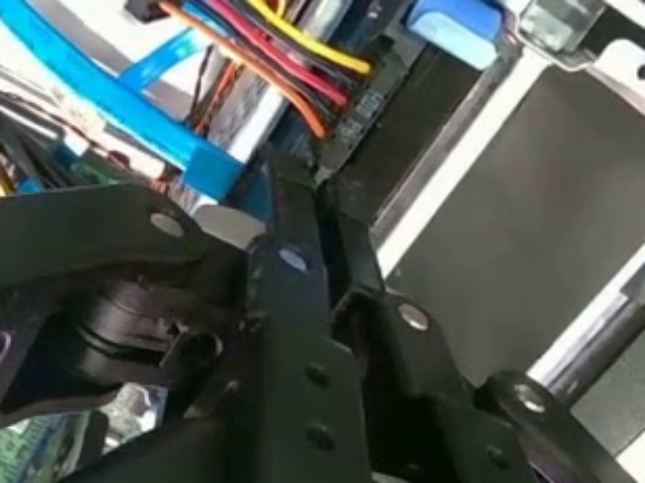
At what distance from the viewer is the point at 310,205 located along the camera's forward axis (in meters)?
0.141

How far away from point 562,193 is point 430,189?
81mm

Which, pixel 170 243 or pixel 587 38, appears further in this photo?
pixel 587 38

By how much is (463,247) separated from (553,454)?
18.5 cm

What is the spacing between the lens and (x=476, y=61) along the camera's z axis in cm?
15.7

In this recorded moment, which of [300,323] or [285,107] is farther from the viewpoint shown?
[285,107]

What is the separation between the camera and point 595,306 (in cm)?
17.7

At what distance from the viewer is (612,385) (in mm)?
177

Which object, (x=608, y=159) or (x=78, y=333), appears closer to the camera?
(x=78, y=333)

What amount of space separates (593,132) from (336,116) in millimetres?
112

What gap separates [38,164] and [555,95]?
171mm

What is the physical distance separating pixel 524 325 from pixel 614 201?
0.038 m

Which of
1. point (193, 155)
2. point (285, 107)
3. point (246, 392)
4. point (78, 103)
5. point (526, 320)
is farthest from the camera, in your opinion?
point (78, 103)

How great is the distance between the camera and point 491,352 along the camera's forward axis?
23.2cm

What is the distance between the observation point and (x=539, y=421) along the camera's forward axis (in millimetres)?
116

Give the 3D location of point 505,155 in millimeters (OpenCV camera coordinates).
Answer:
(63, -30, 298)

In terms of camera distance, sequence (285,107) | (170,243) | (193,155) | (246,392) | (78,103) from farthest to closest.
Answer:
(78,103)
(285,107)
(193,155)
(170,243)
(246,392)

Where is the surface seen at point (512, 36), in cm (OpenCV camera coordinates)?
(3.6, -3.9, 16.3)

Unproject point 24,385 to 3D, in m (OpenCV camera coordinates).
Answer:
(-0.036, 0.018, 0.098)

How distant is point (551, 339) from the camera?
20.0 cm

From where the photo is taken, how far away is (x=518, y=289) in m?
0.239

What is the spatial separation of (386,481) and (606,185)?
14.8 centimetres

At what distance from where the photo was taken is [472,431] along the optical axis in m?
0.097
